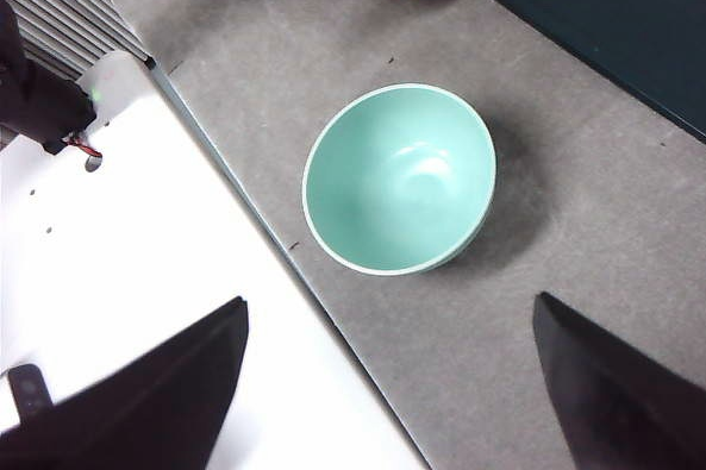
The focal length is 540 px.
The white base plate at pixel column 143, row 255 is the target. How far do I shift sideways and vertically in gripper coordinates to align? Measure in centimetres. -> Go 19.7 cm left and 13.7 cm down.
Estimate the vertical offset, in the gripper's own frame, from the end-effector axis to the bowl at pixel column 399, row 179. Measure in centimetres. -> The gripper should go 6.0 cm down.
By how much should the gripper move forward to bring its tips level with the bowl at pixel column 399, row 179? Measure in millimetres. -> The bowl at pixel column 399, row 179 is 243 mm ahead.
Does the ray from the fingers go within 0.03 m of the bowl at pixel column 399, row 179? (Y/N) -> N
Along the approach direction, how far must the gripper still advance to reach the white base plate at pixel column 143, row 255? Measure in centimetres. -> 27.5 cm from the fingertips.
